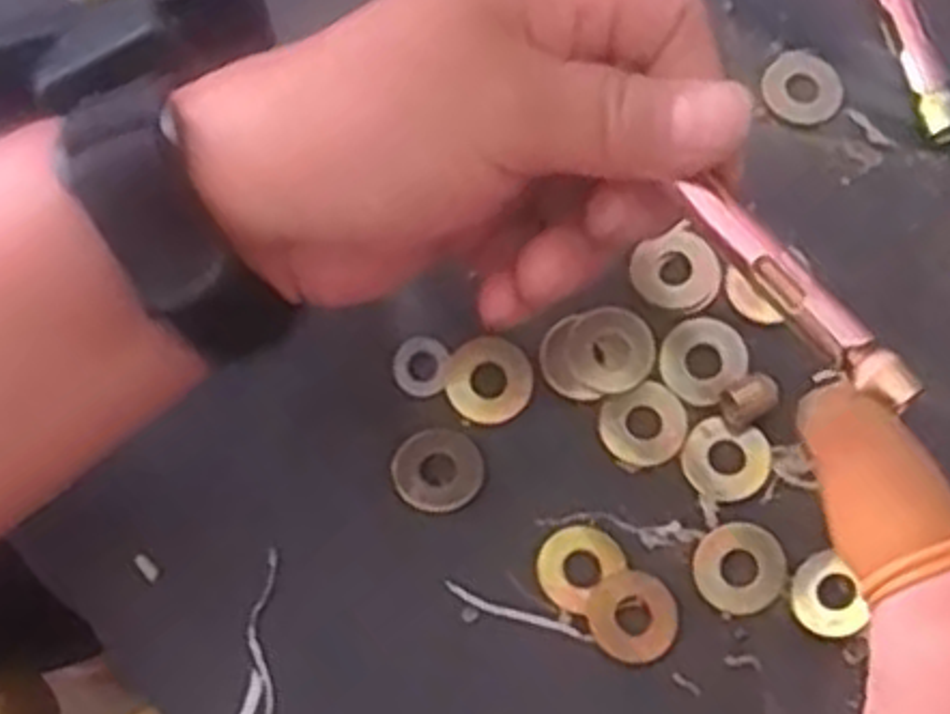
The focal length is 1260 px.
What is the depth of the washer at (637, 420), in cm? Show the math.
Edges: (597, 425), (688, 425)
Actual span ≈ 2.6 cm
Span in pixels = 688 − 597 = 91 px
Distance = focal length × actual span ÷ span in pixels = 1260 × 2.6 ÷ 91 = 36.0 cm
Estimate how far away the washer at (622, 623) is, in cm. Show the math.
Edges: (632, 569), (632, 665)
Actual span ≈ 2.5 cm
Span in pixels = 665 − 569 = 96 px
Distance = focal length × actual span ÷ span in pixels = 1260 × 2.5 ÷ 96 = 32.8 cm
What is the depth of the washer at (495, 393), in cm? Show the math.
Edges: (489, 335), (489, 427)
Actual span ≈ 2.6 cm
Span in pixels = 427 − 335 = 92 px
Distance = focal length × actual span ÷ span in pixels = 1260 × 2.6 ÷ 92 = 35.6 cm
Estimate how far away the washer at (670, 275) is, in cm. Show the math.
Edges: (628, 269), (723, 269)
Actual span ≈ 2.7 cm
Span in pixels = 723 − 628 = 95 px
Distance = focal length × actual span ÷ span in pixels = 1260 × 2.7 ÷ 95 = 35.8 cm
